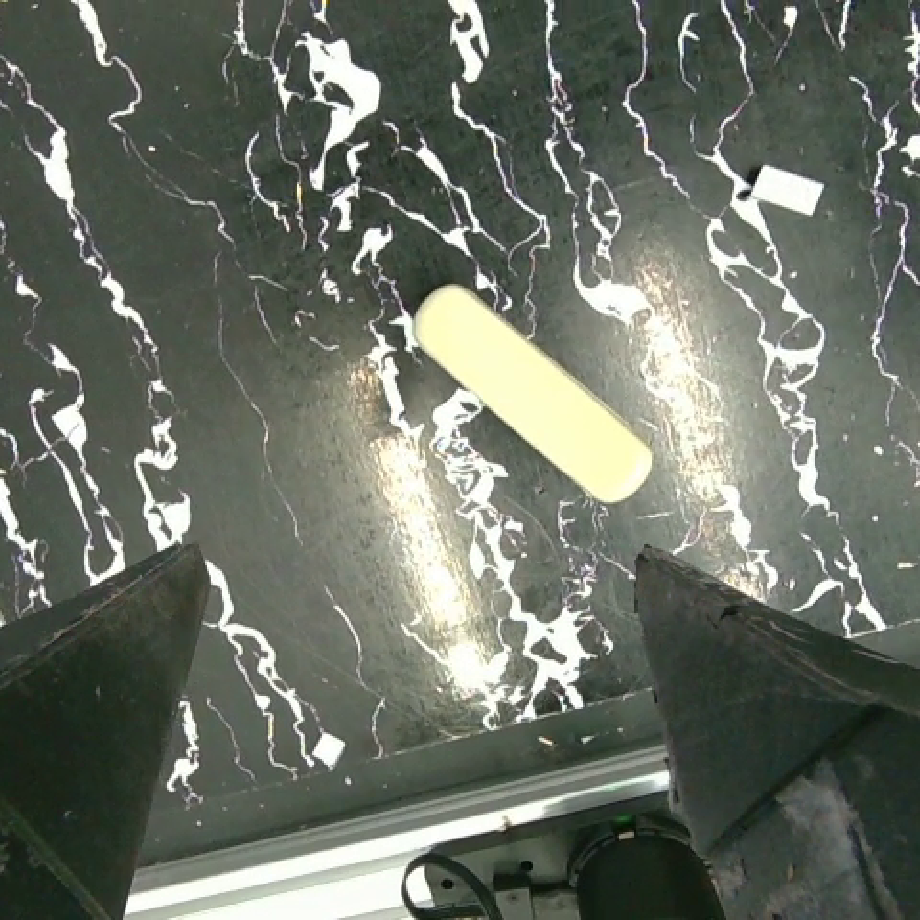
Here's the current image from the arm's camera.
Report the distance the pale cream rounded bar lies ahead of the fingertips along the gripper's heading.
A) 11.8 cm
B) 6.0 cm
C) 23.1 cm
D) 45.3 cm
A
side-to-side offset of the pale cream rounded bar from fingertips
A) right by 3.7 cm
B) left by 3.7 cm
A
